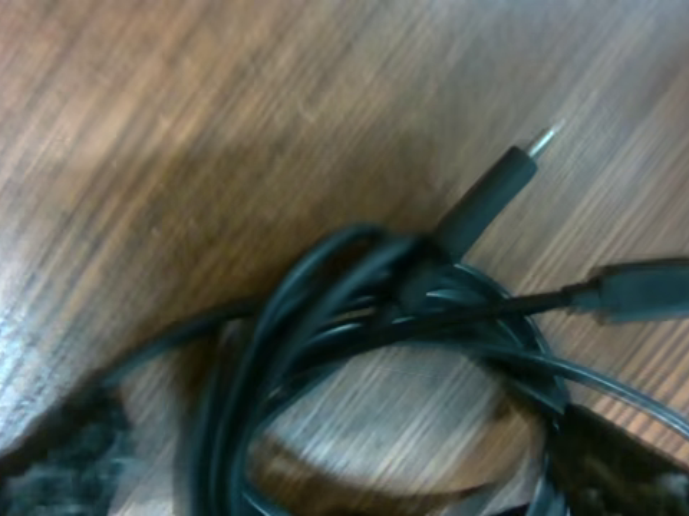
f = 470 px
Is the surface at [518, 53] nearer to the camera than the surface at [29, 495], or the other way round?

The nearer one is the surface at [29, 495].

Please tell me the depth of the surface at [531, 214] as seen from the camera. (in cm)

The camera is 10.9 cm from the surface at [531, 214].

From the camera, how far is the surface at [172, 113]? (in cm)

About 8.6 cm from the camera.

